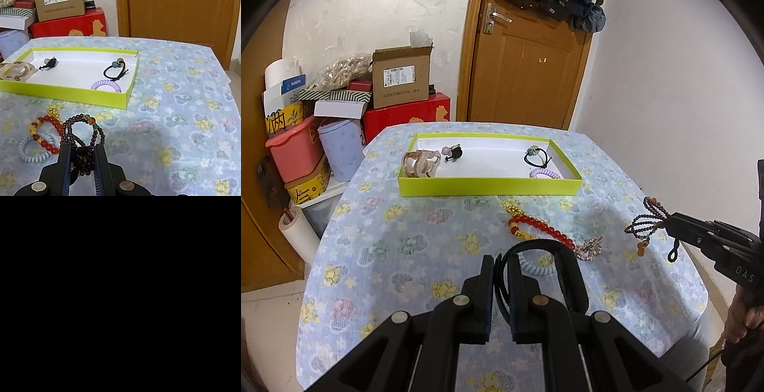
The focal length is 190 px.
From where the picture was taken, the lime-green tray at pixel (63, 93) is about 12.1 in away.
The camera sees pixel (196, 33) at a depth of 45.7 in.
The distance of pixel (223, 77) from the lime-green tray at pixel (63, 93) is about 13.3 in.
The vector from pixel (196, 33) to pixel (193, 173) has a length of 46.1 in.
